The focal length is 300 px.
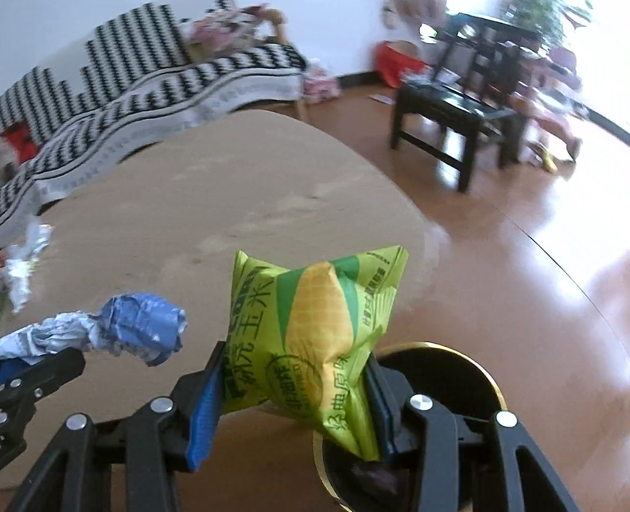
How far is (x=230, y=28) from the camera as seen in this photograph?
2.907 ft

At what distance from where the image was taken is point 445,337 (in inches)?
24.63

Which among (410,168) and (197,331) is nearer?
(197,331)

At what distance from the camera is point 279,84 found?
0.952 m

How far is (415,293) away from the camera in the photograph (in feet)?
0.684

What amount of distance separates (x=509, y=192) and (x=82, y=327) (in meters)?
1.235

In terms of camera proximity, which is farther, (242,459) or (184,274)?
(242,459)

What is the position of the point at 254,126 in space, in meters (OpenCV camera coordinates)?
(-0.096, -0.215, 0.455)

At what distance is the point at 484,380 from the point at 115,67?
1.716 meters

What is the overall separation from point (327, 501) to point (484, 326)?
1.719ft

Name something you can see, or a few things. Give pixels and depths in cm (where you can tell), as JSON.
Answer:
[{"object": "floor", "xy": [581, 272]}, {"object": "bin", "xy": [451, 368], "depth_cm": 36.1}, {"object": "puffy green bag", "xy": [314, 335], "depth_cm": 8.5}]

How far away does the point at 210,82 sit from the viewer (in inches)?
33.25

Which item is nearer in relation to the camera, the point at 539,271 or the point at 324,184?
the point at 324,184

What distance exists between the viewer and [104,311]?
12.3cm

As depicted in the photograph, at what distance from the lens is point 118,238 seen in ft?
1.003

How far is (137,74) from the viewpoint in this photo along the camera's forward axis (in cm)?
103.9

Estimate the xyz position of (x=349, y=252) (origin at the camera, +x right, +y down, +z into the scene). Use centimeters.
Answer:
(2.8, -0.3, 24.2)
